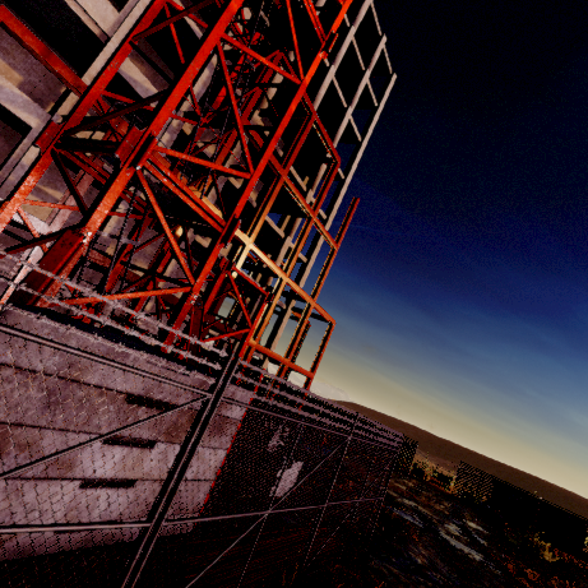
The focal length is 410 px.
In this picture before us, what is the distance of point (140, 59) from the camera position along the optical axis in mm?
20680

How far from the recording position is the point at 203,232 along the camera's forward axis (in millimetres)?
21057

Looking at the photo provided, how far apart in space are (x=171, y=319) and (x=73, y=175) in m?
16.2

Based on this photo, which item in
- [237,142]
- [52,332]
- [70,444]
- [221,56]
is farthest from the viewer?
[237,142]

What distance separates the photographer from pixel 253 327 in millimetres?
12851

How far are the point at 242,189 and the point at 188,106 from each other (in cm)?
1369

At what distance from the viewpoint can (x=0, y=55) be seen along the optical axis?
16.1 meters

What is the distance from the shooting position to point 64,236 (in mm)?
5239

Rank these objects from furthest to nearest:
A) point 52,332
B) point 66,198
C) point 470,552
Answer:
point 470,552, point 66,198, point 52,332

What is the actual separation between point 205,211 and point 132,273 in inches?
331

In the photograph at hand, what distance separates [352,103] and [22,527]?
33.5 m

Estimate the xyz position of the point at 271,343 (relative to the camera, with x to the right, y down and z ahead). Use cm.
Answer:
(-170, 352, 3065)

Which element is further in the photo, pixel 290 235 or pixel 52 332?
pixel 290 235

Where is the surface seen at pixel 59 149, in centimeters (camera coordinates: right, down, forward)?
(-417, -258, 715)

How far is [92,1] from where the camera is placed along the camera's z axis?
14.5 m

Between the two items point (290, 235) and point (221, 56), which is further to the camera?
point (290, 235)

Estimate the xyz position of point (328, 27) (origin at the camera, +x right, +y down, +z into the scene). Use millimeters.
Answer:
(782, -6149, 8830)

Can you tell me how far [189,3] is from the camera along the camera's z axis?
21.9 m

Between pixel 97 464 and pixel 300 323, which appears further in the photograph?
pixel 300 323

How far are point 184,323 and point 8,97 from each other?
57.2 feet

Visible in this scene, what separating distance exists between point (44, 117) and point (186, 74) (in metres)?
11.5

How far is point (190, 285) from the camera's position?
297 inches

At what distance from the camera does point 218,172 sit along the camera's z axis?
8.52 meters
